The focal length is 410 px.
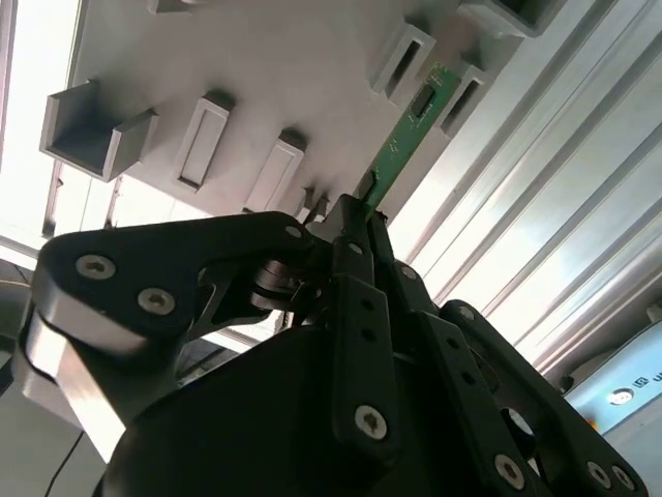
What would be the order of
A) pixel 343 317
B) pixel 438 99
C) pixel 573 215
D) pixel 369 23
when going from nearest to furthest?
pixel 343 317
pixel 438 99
pixel 369 23
pixel 573 215

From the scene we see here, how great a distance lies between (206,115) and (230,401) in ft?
0.651

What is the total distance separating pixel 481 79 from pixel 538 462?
0.174 metres

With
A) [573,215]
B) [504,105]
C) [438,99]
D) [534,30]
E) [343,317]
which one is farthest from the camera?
[573,215]

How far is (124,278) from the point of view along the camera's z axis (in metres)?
0.075

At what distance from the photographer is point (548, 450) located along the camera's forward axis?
0.297 ft

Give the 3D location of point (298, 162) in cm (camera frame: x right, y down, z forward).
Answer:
(-1.8, -4.9, 24.1)

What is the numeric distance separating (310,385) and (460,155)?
0.212 metres

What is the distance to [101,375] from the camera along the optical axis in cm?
6.9

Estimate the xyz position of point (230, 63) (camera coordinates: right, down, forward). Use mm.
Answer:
(-55, -100, 224)

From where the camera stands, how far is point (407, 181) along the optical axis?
0.257m

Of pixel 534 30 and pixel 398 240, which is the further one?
pixel 398 240

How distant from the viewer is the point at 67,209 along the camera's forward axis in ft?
0.940

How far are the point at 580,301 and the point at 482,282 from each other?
0.079 m

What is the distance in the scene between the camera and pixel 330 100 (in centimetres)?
23.2

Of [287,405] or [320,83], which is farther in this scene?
[320,83]

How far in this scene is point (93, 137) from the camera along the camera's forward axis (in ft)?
0.771

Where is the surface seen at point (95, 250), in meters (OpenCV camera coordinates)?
(-0.045, 0.001, 0.078)

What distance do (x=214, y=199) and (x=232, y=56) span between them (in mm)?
89

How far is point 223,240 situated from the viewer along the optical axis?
99mm

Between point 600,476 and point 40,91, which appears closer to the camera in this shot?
point 600,476

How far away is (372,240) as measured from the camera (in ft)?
0.477

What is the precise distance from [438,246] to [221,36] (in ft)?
0.618
